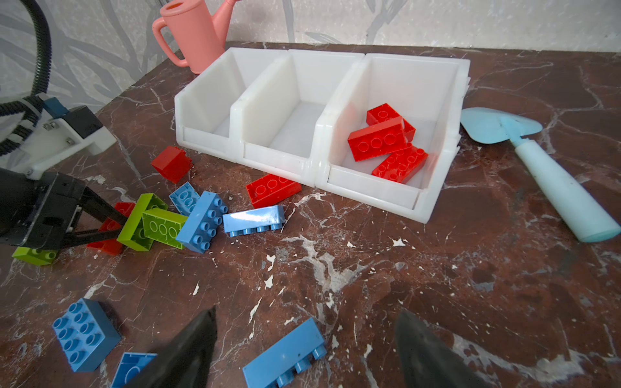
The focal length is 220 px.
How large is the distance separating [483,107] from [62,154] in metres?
0.517

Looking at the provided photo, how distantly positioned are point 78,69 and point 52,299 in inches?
21.32

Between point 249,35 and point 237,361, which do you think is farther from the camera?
point 249,35

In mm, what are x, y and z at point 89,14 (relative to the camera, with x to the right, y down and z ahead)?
(-511, -409, 527)

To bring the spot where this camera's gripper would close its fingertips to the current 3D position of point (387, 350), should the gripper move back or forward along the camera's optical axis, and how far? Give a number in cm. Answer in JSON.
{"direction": "forward", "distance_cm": 9.0}

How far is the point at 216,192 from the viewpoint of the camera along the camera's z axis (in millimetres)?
316

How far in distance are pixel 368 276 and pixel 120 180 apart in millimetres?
412

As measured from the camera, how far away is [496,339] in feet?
0.576

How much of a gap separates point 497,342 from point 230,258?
0.841ft

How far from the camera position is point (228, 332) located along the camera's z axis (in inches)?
8.39

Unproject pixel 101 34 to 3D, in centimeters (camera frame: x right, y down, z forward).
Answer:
(-50.7, -38.2, 55.3)

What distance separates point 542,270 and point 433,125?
193 mm

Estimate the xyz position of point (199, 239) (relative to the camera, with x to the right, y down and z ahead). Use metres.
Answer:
(-0.117, 0.047, 0.250)

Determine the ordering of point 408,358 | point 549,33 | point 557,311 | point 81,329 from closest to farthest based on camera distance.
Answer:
point 408,358, point 557,311, point 81,329, point 549,33

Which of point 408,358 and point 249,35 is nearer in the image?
point 408,358

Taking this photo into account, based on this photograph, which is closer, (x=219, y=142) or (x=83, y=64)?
(x=219, y=142)

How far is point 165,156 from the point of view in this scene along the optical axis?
0.329 metres

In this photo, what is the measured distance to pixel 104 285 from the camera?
0.265 metres

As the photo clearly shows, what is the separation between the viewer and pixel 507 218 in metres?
0.224

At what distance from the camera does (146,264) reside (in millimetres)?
272

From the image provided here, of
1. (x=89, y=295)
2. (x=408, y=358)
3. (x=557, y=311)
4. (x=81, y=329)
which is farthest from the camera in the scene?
(x=89, y=295)

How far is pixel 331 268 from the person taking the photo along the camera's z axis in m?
0.228

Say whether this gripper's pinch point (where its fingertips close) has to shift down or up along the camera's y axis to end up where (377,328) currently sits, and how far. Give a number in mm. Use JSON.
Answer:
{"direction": "down", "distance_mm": 60}

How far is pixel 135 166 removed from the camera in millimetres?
383

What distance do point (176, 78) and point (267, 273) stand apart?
0.544 m

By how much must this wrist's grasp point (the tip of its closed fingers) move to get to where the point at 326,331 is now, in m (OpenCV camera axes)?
(0.023, 0.066, 0.105)

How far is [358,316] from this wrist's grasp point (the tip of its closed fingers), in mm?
131
